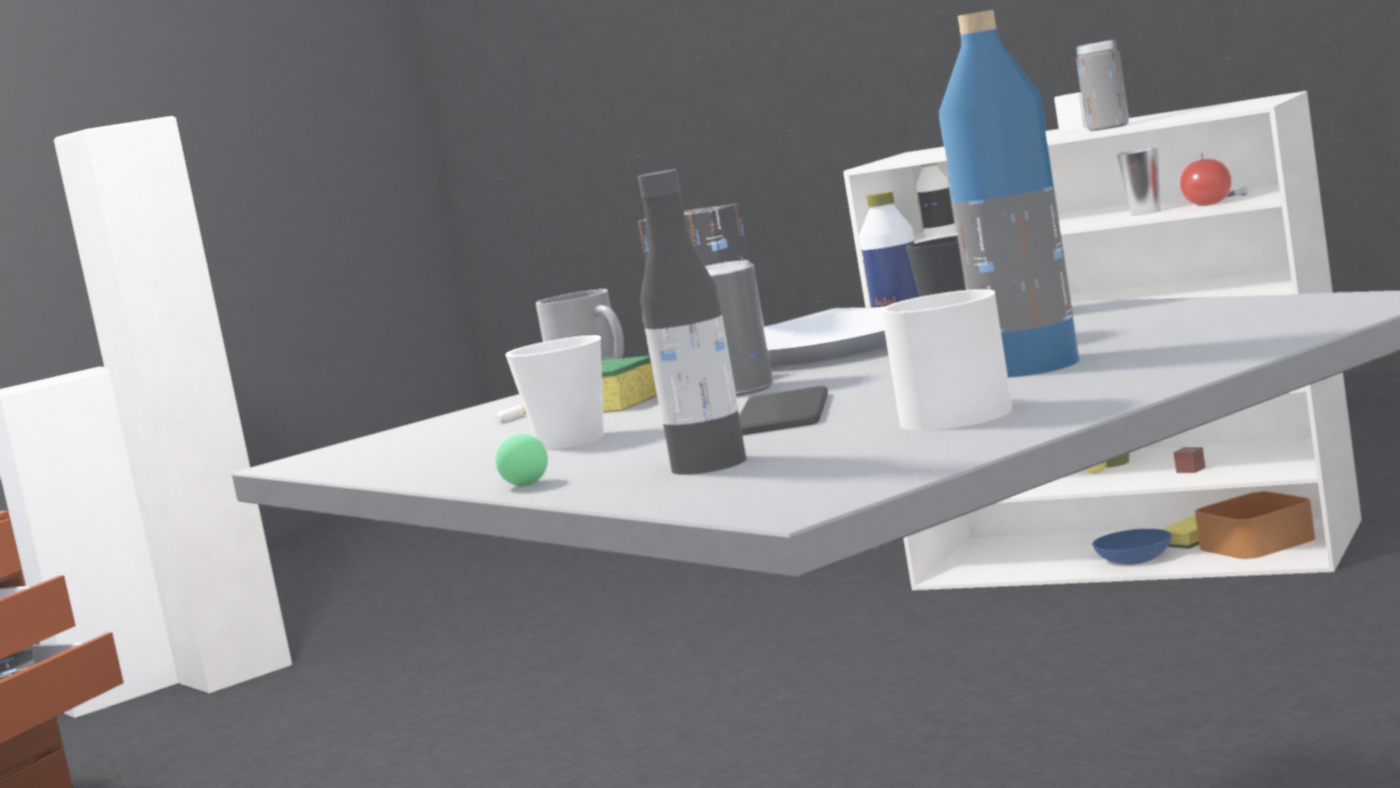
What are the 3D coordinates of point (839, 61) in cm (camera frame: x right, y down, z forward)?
(37.0, -88.2, 520.5)

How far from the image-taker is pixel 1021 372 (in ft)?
5.532

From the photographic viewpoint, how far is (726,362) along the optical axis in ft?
4.959

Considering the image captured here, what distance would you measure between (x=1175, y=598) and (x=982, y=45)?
1.751 metres

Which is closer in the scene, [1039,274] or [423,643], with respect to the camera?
[1039,274]

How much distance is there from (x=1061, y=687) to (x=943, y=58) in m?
2.560

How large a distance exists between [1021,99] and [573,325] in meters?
0.619

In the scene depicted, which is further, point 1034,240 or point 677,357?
point 1034,240

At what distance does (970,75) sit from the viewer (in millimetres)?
1665

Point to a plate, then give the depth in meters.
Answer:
(823, 333), 2.130 meters

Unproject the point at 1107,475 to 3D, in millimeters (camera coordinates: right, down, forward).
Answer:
(720, 144, 3466)

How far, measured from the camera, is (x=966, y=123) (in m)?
1.661

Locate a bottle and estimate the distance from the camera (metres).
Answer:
[1007,201], 1.662 metres

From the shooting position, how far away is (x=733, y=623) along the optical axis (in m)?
3.533

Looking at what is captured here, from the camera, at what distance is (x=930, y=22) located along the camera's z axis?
507.4 cm

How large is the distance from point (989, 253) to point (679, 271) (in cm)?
32.3

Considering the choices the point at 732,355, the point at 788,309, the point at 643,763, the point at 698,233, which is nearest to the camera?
the point at 732,355

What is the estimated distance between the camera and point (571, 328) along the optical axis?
2090 mm

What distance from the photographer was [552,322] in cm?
209.6
